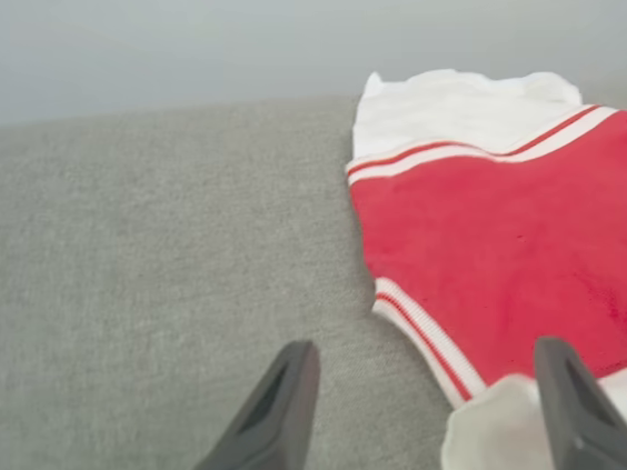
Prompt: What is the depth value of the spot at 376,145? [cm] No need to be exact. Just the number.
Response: 29

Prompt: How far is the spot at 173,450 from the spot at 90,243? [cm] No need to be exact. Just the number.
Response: 10

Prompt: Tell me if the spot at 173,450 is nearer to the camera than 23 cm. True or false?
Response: true

